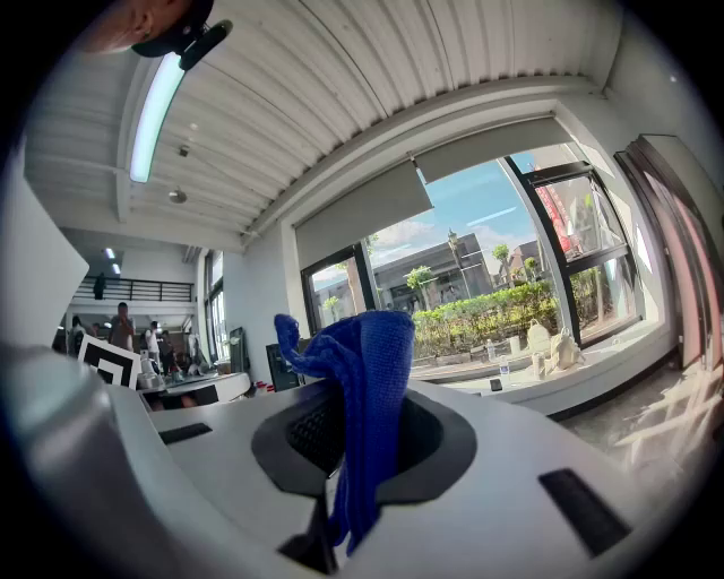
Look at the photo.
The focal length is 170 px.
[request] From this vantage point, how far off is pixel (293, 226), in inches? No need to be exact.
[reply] 88
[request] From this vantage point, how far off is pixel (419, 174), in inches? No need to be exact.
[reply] 57
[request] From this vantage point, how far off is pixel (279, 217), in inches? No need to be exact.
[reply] 83
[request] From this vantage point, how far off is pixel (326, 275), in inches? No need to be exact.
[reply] 82
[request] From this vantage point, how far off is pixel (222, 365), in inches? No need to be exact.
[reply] 107
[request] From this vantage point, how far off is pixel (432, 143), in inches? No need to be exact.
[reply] 52
